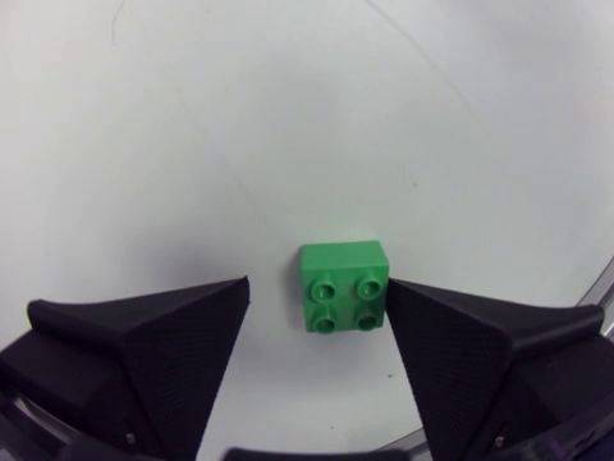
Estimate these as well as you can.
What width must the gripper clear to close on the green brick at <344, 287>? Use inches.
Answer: 1.2 inches
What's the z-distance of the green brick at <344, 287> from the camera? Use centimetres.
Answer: 9.8 centimetres
